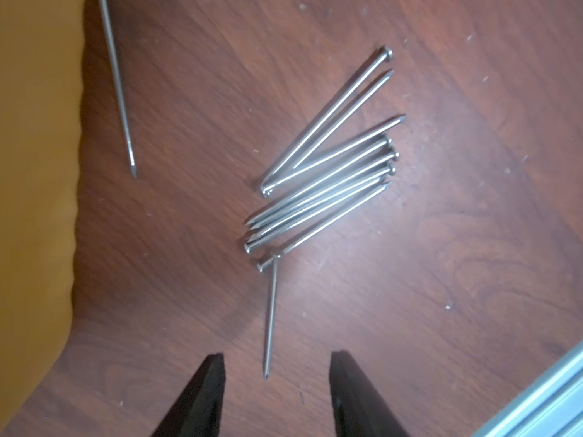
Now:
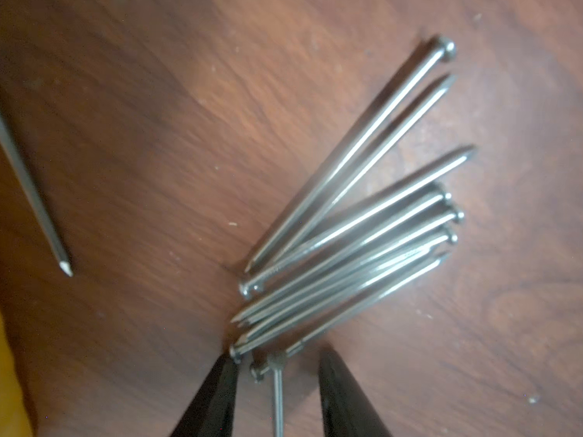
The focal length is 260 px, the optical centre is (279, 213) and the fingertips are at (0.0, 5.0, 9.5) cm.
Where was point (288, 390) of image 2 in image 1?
[280, 288]
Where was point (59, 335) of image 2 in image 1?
[111, 230]
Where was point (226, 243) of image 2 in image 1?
[249, 164]
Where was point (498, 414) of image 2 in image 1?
[426, 318]
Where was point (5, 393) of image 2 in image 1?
[64, 277]
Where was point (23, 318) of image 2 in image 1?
[86, 213]
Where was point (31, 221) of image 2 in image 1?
[115, 134]
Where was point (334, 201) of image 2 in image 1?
[321, 140]
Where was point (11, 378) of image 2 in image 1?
[69, 266]
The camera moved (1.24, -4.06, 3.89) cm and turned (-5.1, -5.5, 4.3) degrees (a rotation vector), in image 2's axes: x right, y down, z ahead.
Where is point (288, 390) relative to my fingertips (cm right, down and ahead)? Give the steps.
Match in image 1: (280, 288)
Lens distortion: small
Without the rotation = (280, 288) rotated by (5.1, 5.5, -4.3) degrees = (309, 263)
Disparity in y = 263 - 390 = -127 px
Pixels from centre = 263 - 213 = 50 px
Depth = (focal length × move down - pixels from centre × move ahead) / disparity = (260 × (-4.06) - 50 × 3.89) / (-127) = (-1055.6 - 194.5) / (-127) = -1250.1 / (-127) = 9.8 cm
Right of the camera ≈ 0.4 cm
Down from the camera ≈ 6.3 cm
From the fingertips = (right, down, depth) - fingertips = (0.4, 6.3, 9.8) - (0.0, 5.0, 9.5) = (0.4, 1.3, 0.3) cm
If I closed now, would that point be between the fingertips? maybe
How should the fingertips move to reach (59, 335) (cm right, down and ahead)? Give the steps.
Match in image 1: (111, 230)
Lens distortion: small
Without the rotation = (111, 230) rotated by (5.1, 5.5, -4.3) degrees = (146, 217)
Disparity in y = 217 - 335 = -118 px
Pixels from centre = 217 - 213 = 4 px
Depth = (focal length × move down - pixels from centre × move ahead) / disparity = (260 × (-4.06) - 4 × 3.89) / (-118) = (-1055.6 - 15.56) / (-118) = -1071.16 / (-118) = 9.1 cm
Right of the camera ≈ -7.8 cm
Down from the camera ≈ 4.0 cm
From the fingertips = (right, down, depth) - fingertips = (-7.8, 4.0, 9.1) - (0.0, 5.0, 9.5) = (-7.8, -1.0, -0.4) cm
If I closed now, would that point be between the fingertips? no
